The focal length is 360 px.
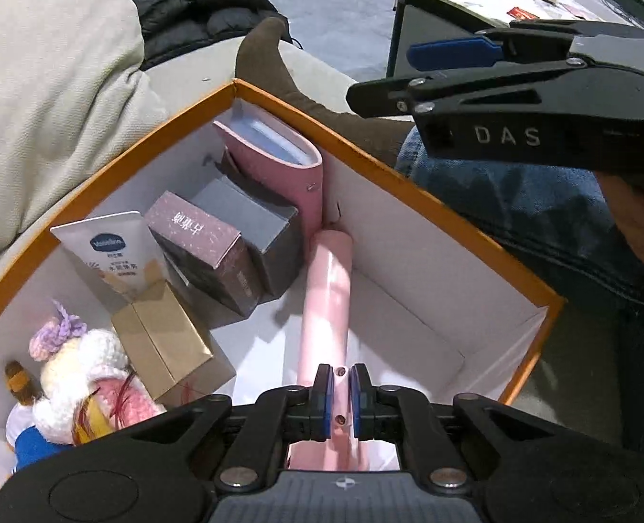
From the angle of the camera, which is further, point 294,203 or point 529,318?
point 294,203

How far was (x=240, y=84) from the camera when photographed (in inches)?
7.33

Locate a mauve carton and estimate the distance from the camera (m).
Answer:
(205, 240), 0.169 m

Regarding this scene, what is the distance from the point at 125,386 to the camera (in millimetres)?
157

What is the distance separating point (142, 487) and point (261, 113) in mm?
186

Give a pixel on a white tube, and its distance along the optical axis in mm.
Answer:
(108, 250), 166 mm

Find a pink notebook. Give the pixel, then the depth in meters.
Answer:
[290, 160], 0.181 meters

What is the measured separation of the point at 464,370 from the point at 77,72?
1.399ft

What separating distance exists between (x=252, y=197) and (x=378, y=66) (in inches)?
40.76

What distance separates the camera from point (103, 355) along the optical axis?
0.16 m

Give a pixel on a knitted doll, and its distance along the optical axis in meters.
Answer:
(84, 366), 0.151 meters

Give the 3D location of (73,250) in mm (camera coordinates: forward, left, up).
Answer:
(160, 135, 9)

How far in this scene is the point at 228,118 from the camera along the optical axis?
197 millimetres

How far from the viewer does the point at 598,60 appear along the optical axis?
0.08 m

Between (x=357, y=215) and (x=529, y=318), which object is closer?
(x=529, y=318)

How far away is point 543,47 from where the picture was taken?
0.10 m

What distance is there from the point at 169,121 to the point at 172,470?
0.18m

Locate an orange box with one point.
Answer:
(432, 205)

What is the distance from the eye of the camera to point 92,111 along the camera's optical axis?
277mm

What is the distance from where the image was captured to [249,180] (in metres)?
0.20

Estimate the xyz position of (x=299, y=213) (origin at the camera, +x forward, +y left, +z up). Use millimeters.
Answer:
(199, 13, 27)

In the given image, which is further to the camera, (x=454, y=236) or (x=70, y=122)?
(x=70, y=122)

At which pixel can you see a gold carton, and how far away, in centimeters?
(160, 342), 17.3 centimeters
